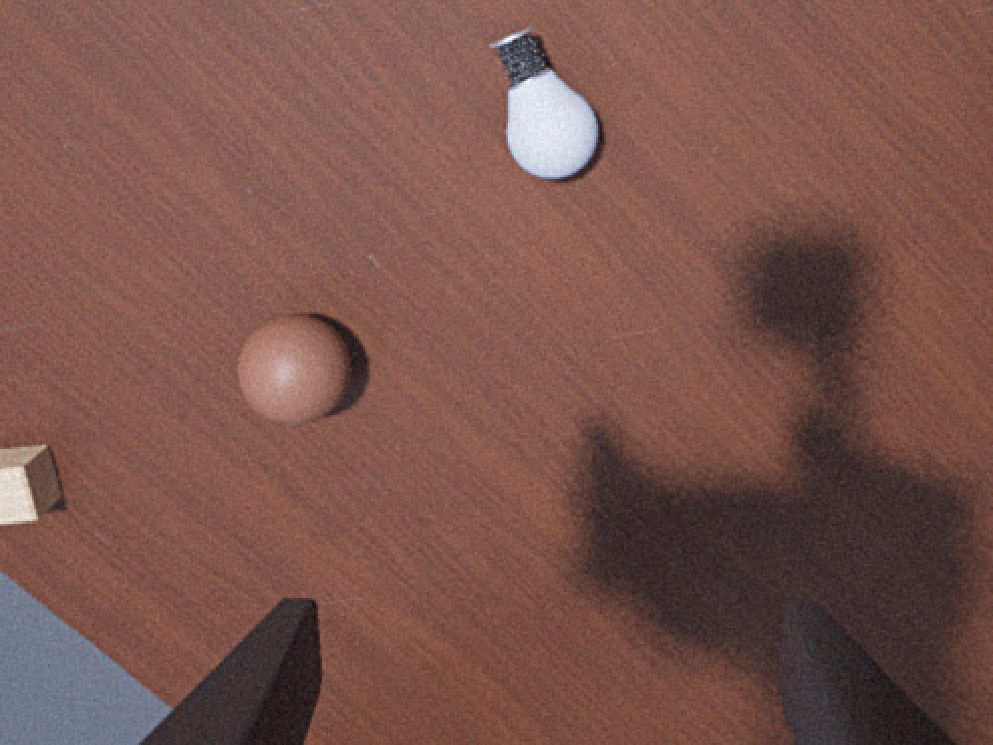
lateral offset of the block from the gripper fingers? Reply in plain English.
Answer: Looks like 21.4 cm left.
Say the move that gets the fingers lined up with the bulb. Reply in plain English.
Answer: About 0.2 cm left and 5.0 cm up.
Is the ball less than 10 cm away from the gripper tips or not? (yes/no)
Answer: no
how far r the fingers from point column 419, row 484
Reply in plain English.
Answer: Looks like 28.9 cm.
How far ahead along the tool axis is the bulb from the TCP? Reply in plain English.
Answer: 23.3 cm or so.
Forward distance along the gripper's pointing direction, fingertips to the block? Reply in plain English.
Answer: Approx. 23.8 cm.
